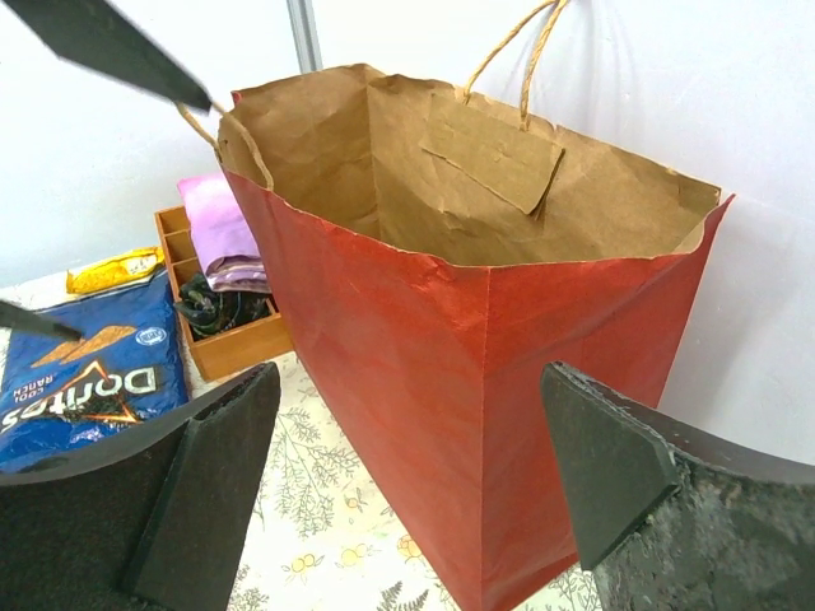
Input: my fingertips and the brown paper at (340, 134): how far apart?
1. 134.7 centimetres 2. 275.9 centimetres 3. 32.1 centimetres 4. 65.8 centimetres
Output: 3. 32.1 centimetres
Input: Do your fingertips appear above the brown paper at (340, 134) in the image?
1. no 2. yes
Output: 1. no
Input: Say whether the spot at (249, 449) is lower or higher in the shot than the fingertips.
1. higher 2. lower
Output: 2. lower
